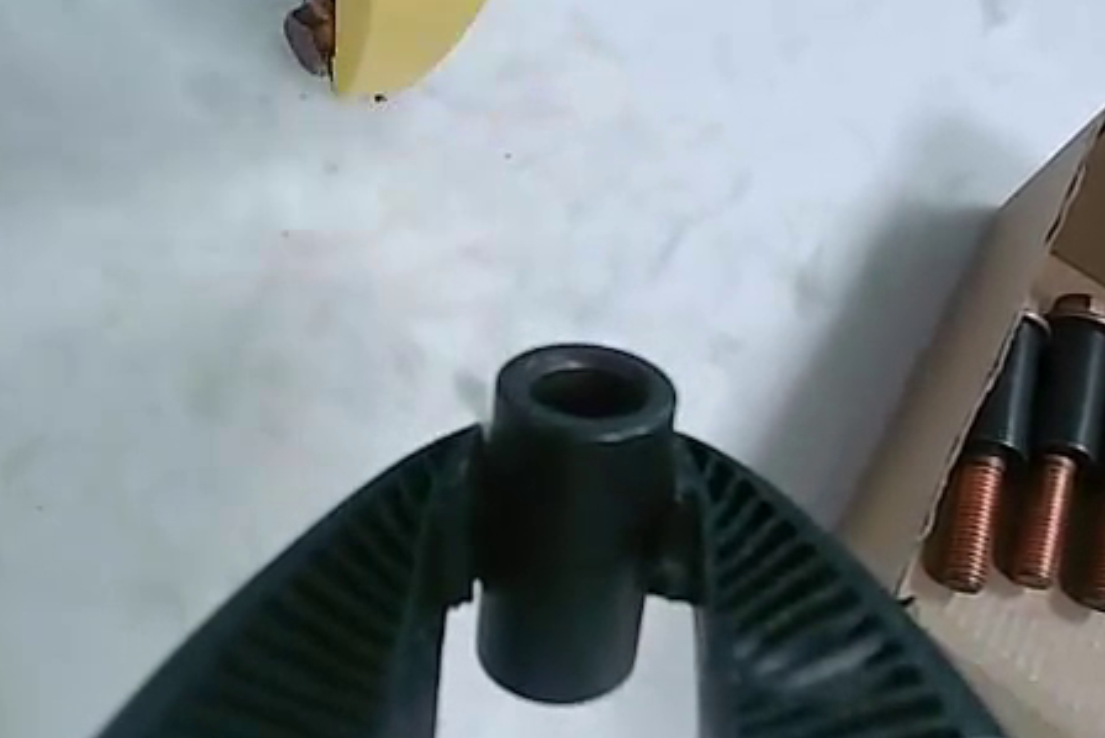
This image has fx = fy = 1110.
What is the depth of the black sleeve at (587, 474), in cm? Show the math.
Physical size ~ 4.2 cm
Endpoints: (587, 344), (587, 699)
Size in the image = 699 - 344 = 355 px
Depth = focal length * physical size / size in the image = 1110 * 4.2 / 355 = 13.1 cm
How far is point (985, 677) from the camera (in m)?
0.226
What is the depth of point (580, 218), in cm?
26.1
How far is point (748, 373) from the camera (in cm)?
25.3
